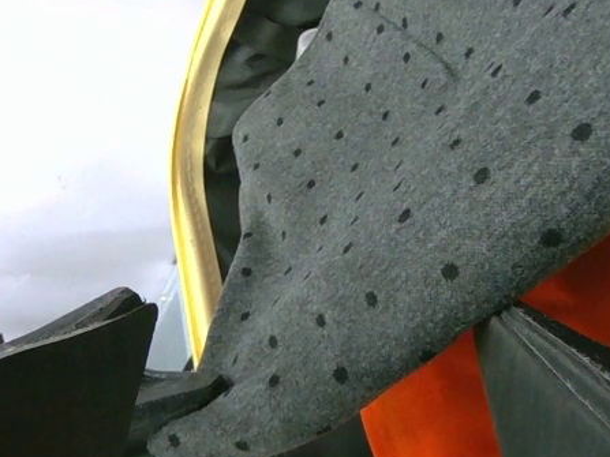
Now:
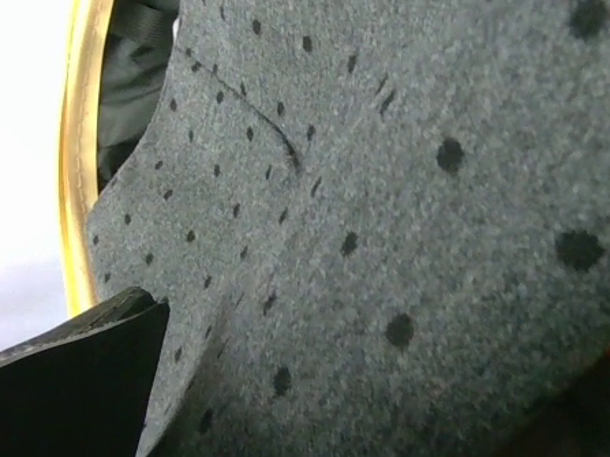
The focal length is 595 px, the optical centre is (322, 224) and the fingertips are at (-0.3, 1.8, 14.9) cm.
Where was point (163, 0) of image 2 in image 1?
[283, 15]
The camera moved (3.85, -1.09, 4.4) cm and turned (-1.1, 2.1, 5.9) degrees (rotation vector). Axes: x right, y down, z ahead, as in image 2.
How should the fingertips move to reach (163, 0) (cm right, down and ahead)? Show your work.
Same point in image 1: (283, 15)
Lens distortion: small
Corrected for the turn = (283, 15) rotated by (1.1, -2.1, -5.9) degrees = (239, 8)
Disparity in x = 239 - 163 = 76 px
Pixels from centre = 239 - 322 = -83 px
Depth = (focal length · move right - pixels from centre · move ahead) / disparity = (595 · 3.85 - (-83) · 4.4) / 76 = (2290.75 - (-365.2)) / 76 = 2655.95 / 76 = 34.9 cm
Right of the camera ≈ -9.5 cm
Down from the camera ≈ -13.3 cm
Offset = (right, down, depth) - fingertips = (-9.5, -13.3, 34.9) - (-0.3, 1.8, 14.9) = (-9.2, -15.1, 20.0) cm
Between the fingers? no
